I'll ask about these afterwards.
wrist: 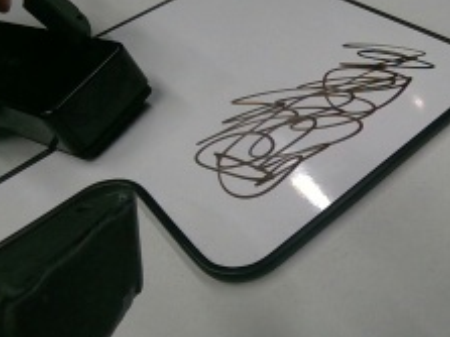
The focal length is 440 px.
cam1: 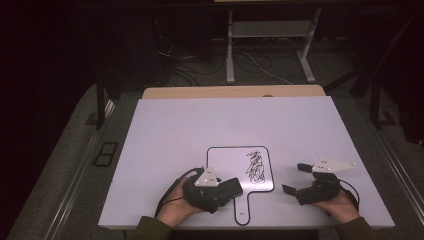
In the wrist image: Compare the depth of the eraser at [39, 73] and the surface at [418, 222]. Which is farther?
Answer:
The eraser at [39, 73]
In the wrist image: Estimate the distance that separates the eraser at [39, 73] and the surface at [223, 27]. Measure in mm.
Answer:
~105 millimetres
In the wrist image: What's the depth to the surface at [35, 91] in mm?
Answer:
~205 millimetres
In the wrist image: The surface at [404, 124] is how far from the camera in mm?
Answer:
~177 millimetres
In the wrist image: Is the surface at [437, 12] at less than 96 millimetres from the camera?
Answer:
No
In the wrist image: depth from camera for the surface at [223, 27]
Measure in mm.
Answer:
~266 millimetres
